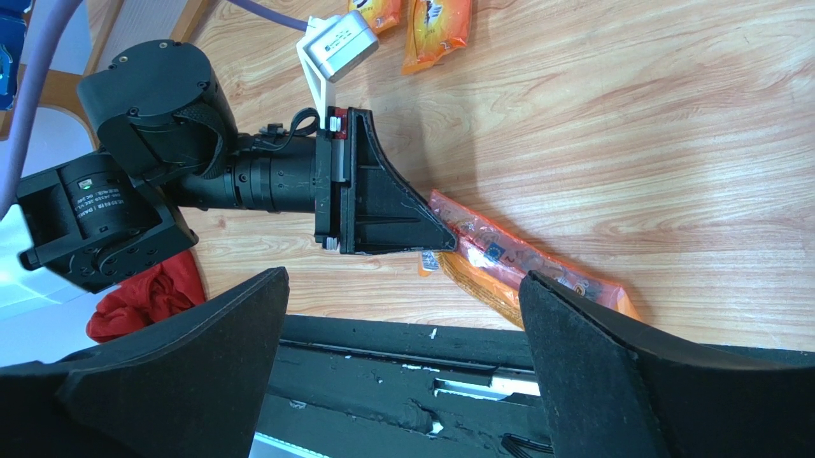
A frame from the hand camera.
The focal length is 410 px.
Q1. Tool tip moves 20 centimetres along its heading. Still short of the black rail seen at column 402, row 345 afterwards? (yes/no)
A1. no

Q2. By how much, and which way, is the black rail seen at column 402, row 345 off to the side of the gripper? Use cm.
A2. right 0.1

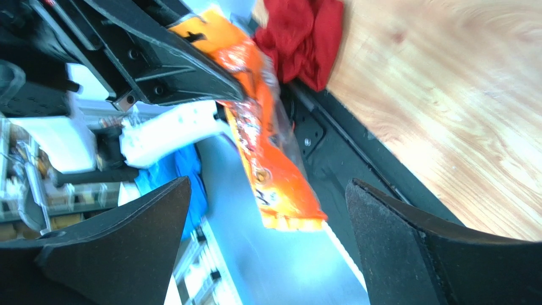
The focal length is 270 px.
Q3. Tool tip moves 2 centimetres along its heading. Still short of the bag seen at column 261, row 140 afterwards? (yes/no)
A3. yes

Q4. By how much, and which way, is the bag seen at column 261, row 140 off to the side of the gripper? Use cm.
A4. left 0.4

